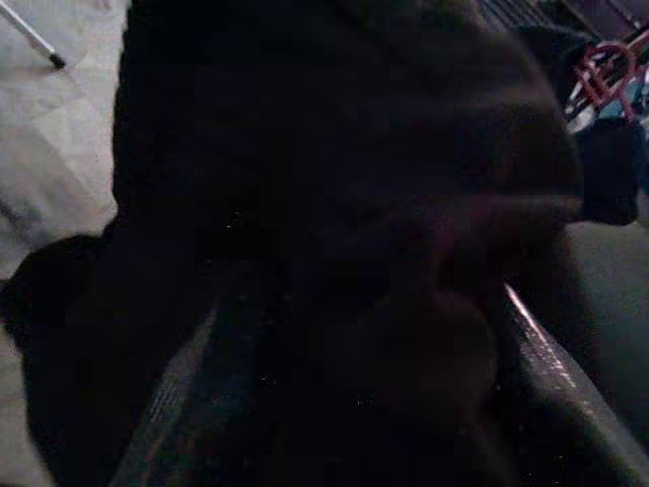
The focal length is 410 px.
> Camera distance of the spot at <173, 385>?
[A] 7 mm [B] 15 mm [C] 30 mm [D] 62 mm
D
> Between the spot at <582, 431> and the spot at <14, 182>, what's the distance?
[A] 1609 mm [B] 997 mm
B
> Please report the distance between the lens and the spot at <194, 401>.
[A] 58 mm [B] 32 mm
A
> Tell me if the spot at <14, 182> is nearer to the camera than 500 mm.
[A] Yes [B] No
B
> How far is the spot at <197, 361> from me, looking through this camera?
[A] 115 mm [B] 64 mm
B
> What's the 3D distance the spot at <173, 385> to the spot at <28, 30>?
[A] 1723 mm [B] 2665 mm [C] 1114 mm
C
> I'm checking: the spot at <28, 30> further than 1400 mm from the camera?
[A] No [B] Yes
A
> Compute the depth of the spot at <32, 79> in camera coordinates.
[A] 1504 mm [B] 866 mm
B
